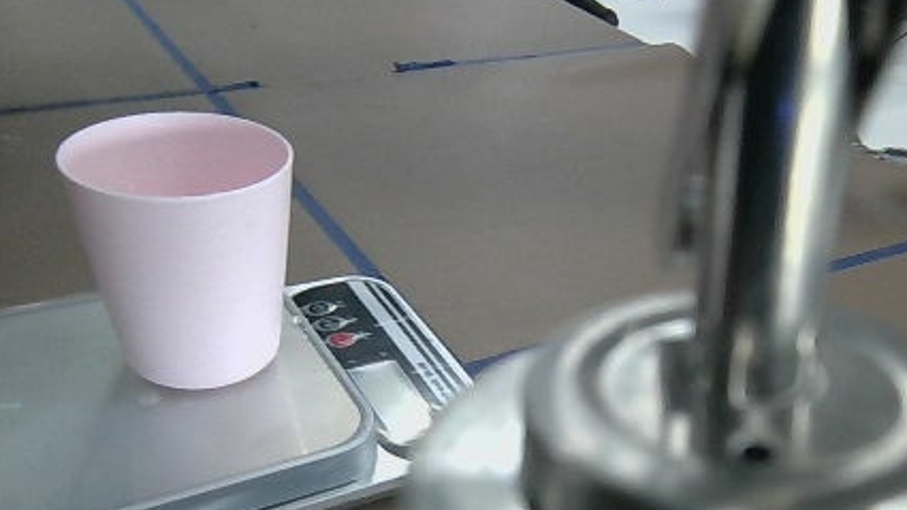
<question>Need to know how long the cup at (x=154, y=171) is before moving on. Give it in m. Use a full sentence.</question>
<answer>The estimated length of the cup at (x=154, y=171) is 0.103 meters.</answer>
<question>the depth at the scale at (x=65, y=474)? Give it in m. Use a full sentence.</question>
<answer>The scene depth at the scale at (x=65, y=474) is 0.329 meters.</answer>
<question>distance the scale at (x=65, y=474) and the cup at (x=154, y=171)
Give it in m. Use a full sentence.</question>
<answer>Between the scale at (x=65, y=474) and the cup at (x=154, y=171), the distance is 0.120 meters.</answer>
